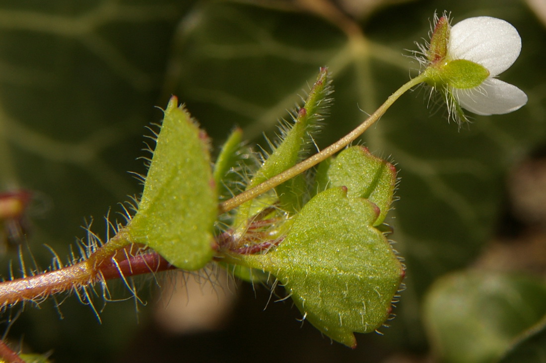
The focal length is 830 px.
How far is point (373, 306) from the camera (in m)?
0.046
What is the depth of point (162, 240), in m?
0.043
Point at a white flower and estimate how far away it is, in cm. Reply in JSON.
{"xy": [473, 65], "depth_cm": 4.6}
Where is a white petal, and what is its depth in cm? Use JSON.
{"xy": [485, 43], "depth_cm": 4.6}
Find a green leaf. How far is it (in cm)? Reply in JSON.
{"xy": [178, 193], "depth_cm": 4.2}
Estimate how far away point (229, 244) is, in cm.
4.6
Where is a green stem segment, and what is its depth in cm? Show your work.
Position in the image: (322, 154)
Opposite edges: (220, 211), (427, 78)
Size in pixels = √((427 − 220)² + (211 − 78)²) = 246 px
True size ≈ 1.3 cm
Distance = focal length × true size / size in pixels = 830 × 1.3 / 246 = 4.4 cm
